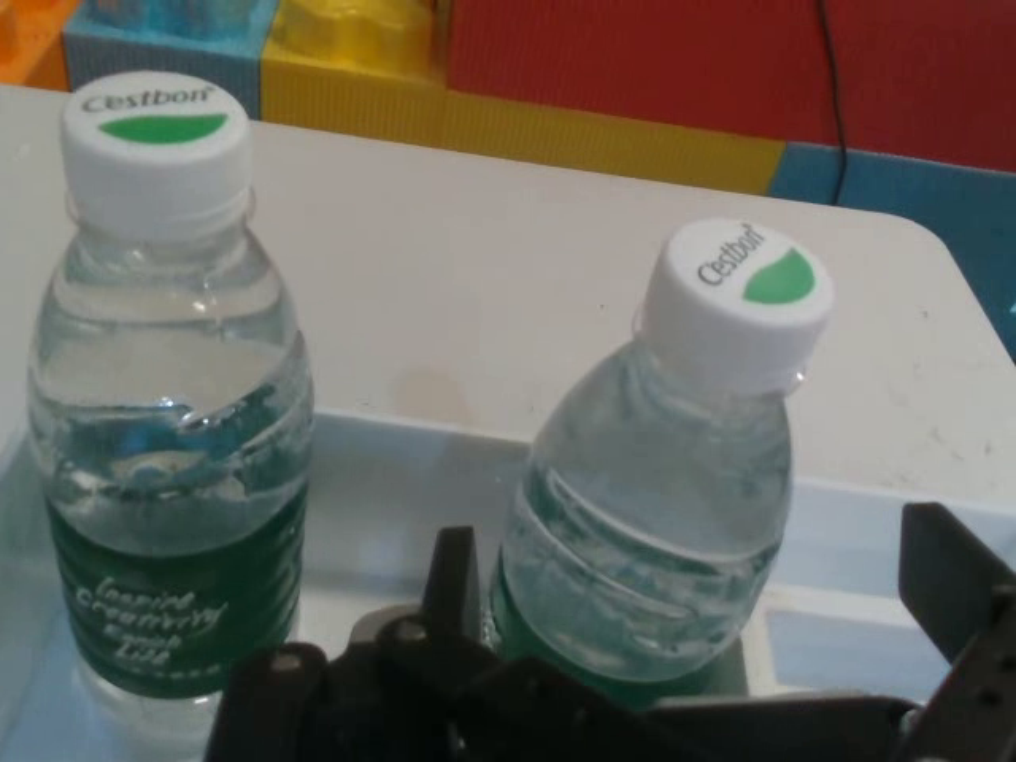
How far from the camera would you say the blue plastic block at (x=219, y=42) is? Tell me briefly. I'd say 78.2 cm.
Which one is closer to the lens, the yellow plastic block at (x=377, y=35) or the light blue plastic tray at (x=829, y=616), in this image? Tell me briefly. The nearer one is the light blue plastic tray.
